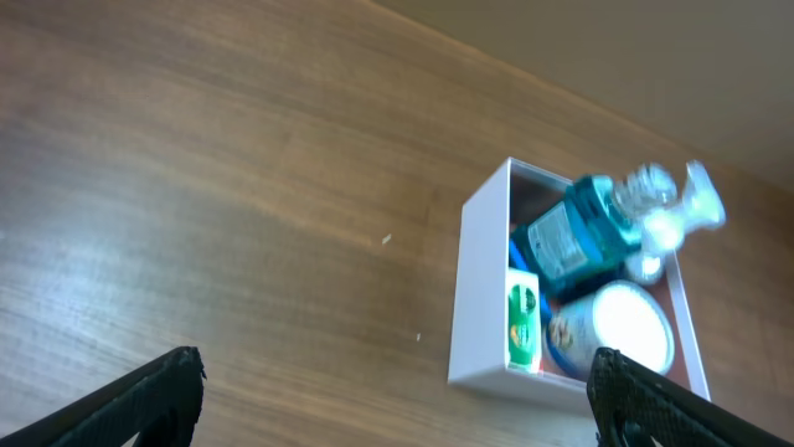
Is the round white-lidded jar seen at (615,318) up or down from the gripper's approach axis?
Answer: It's down.
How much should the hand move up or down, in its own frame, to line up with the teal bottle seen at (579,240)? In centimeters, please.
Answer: Move 9.1 cm down.
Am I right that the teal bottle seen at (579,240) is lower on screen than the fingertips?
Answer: No.
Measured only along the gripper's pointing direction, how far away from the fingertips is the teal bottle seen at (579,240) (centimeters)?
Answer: The teal bottle seen at (579,240): 23.3 cm.
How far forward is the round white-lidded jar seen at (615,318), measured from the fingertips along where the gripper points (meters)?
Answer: 0.203 m along the approach axis.
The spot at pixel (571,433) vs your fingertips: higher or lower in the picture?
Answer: The spot at pixel (571,433) is lower in the picture.
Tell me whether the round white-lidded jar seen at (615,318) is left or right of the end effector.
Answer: right
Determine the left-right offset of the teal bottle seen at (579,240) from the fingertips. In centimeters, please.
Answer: That's 15.7 cm right.
